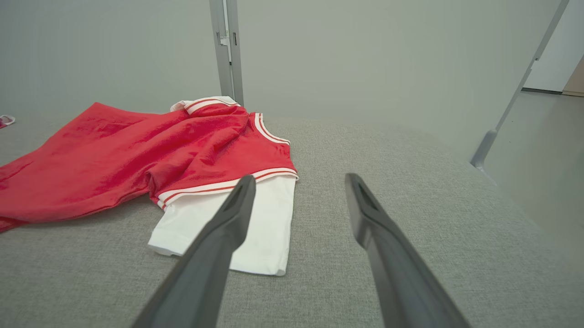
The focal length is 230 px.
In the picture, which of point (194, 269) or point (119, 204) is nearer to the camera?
point (194, 269)

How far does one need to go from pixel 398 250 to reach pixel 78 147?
43.4cm

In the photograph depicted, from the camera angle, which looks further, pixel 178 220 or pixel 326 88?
pixel 326 88

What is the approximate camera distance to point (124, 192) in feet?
0.742

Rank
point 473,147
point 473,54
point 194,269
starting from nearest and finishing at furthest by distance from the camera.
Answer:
1. point 194,269
2. point 473,54
3. point 473,147

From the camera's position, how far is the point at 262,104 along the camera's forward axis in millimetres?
807

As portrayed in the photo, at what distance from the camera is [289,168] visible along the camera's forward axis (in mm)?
292

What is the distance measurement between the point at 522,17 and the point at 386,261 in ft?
3.279

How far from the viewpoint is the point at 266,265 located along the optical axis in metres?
0.195

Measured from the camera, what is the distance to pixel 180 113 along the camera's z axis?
0.407 meters

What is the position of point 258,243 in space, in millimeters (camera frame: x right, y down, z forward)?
(-31, 76, 212)

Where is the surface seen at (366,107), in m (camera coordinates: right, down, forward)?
(0.268, -0.200, 0.804)

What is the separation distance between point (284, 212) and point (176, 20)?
0.712 meters

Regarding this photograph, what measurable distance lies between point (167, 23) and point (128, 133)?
50.1 cm

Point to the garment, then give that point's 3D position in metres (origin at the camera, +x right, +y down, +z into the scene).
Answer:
(137, 155), at (-0.194, -0.010, 0.279)

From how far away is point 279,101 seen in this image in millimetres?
801

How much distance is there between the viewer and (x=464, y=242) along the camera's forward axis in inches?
9.17

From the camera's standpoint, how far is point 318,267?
7.97 inches
